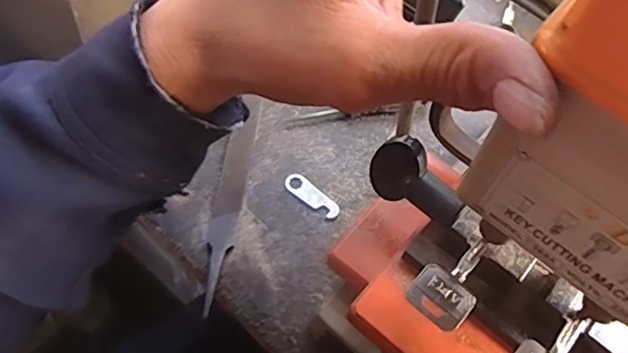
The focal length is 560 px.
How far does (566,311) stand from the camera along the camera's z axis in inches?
10.25

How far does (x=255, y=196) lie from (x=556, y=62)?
26.9cm

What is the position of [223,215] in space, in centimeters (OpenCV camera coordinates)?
(-6.2, 2.7, 38.1)

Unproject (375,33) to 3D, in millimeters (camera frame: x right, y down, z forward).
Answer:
(18, -41, 162)

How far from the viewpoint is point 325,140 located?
0.418 metres

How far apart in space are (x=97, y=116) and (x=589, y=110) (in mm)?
163

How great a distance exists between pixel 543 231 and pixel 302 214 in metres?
0.205

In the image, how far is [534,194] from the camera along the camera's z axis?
195mm

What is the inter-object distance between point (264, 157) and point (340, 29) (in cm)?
24.6

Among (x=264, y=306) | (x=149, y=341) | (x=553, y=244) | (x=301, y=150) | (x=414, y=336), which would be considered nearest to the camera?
(x=553, y=244)

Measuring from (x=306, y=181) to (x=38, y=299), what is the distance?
0.637 ft

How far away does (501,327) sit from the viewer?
0.281m

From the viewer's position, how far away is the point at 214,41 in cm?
18.6

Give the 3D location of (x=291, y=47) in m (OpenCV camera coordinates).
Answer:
(-0.007, -0.040, 0.172)

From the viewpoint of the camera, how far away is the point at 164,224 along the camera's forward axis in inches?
14.80

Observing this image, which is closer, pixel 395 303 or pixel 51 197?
pixel 51 197

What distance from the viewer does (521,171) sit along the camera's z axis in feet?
0.627

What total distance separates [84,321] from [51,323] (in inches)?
2.15

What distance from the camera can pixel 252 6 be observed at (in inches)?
7.05

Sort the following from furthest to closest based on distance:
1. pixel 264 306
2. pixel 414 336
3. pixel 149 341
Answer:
pixel 149 341, pixel 264 306, pixel 414 336

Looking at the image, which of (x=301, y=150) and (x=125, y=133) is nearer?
(x=125, y=133)

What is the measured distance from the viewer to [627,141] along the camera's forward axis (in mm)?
151
